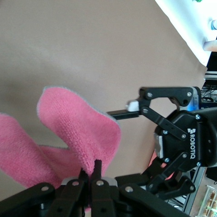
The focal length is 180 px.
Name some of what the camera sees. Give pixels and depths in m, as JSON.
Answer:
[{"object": "cloth", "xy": [74, 126], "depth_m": 0.152}]

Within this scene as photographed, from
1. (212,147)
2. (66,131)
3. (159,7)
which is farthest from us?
(159,7)

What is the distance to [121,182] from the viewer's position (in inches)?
8.49

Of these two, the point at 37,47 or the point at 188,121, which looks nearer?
the point at 188,121

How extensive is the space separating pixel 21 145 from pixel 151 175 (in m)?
0.18

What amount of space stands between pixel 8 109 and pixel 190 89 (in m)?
0.39

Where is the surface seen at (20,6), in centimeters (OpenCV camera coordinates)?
(-19.9, -22.9, 38.9)

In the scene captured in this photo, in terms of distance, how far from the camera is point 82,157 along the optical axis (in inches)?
5.59

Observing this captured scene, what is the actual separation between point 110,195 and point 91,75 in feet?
1.55

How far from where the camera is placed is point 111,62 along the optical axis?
59.0 cm

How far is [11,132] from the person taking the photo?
0.16m

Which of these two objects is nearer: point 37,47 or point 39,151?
point 39,151

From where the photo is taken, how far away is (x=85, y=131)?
0.16 m

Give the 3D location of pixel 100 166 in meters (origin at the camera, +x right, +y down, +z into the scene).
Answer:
(-0.007, 0.048, 0.146)

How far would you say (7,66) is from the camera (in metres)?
0.40

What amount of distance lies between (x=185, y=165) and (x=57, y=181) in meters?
0.19

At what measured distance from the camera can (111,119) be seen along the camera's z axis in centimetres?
18.4

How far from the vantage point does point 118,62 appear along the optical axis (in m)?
0.61
